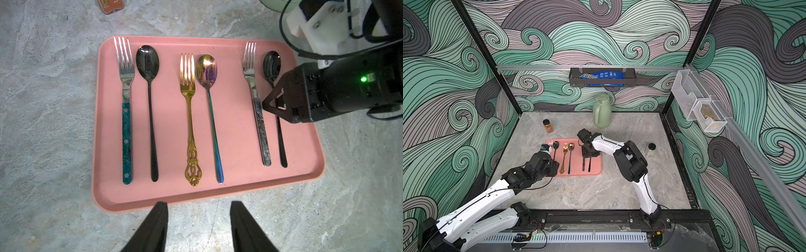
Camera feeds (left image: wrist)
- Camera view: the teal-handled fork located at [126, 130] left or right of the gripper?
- Left
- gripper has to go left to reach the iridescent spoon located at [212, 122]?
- No
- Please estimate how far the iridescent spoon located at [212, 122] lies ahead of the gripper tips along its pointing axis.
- 16.0 cm
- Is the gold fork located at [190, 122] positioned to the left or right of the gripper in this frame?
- Left
